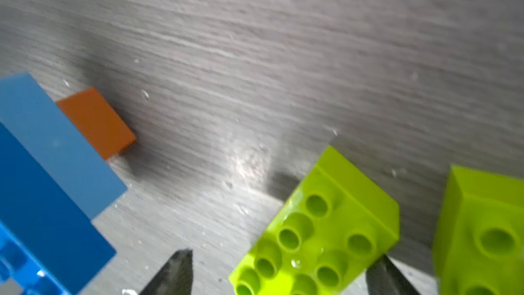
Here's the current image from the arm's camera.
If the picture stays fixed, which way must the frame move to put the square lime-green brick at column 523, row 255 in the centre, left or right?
Right
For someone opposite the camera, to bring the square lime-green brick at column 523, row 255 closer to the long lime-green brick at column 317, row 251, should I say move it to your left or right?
Right
